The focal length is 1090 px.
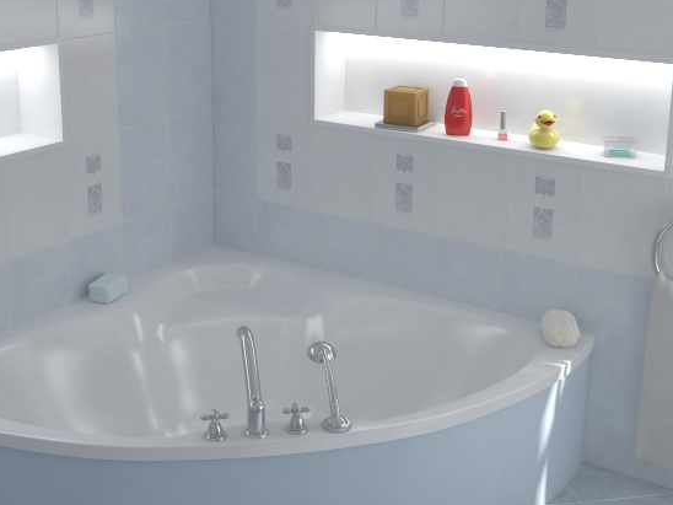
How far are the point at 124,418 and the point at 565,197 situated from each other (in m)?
1.59

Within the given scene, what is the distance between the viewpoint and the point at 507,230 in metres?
3.56

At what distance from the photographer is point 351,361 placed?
374cm

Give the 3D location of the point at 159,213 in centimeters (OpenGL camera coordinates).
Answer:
(-65, 14, -396)

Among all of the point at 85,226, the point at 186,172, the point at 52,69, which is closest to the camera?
the point at 52,69

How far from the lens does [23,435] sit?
9.21 ft

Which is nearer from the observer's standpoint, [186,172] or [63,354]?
[63,354]

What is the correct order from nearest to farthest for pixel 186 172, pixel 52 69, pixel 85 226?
pixel 52 69 → pixel 85 226 → pixel 186 172

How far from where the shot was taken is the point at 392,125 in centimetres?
370

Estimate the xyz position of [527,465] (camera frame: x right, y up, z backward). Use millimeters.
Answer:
(557, -618, -3254)

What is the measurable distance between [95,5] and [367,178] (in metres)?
1.10

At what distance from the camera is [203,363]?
3.76 metres

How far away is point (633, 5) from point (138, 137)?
5.63 ft

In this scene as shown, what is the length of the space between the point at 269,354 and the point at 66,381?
2.30 feet

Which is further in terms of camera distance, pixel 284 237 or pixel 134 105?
pixel 284 237

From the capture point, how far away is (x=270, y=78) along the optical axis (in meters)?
3.92

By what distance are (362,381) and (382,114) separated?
955 mm

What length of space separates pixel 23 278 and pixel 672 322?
201cm

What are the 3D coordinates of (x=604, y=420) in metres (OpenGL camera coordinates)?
(0.86, -0.53, -3.55)

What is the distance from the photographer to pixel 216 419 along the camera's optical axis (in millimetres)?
2778

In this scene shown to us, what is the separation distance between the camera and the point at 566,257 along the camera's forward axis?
347 cm

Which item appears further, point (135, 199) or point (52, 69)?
point (135, 199)

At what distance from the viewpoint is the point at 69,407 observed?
3495 millimetres
